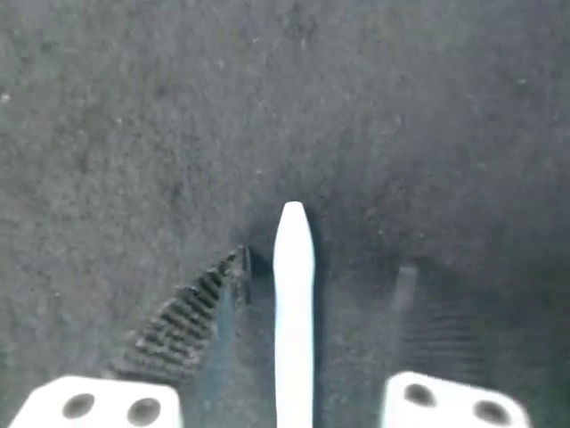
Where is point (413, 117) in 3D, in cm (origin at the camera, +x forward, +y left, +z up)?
(11.0, -3.6, 2.5)

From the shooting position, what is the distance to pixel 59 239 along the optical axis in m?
0.12

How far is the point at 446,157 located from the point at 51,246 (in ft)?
0.38

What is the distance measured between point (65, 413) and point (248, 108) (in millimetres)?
80

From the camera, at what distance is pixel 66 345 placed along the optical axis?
12.7 centimetres

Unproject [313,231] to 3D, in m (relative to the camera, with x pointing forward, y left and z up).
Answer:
(0.118, -0.010, -0.006)

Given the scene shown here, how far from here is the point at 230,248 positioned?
11.9 cm

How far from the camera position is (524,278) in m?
0.12

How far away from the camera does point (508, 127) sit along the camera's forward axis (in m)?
0.11

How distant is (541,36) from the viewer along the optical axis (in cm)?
10.5

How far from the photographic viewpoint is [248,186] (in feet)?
0.38

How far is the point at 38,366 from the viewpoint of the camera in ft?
0.42

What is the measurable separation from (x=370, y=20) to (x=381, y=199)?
0.05 metres

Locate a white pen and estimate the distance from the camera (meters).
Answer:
(294, 304), 0.114 meters

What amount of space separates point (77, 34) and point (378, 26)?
0.08 meters
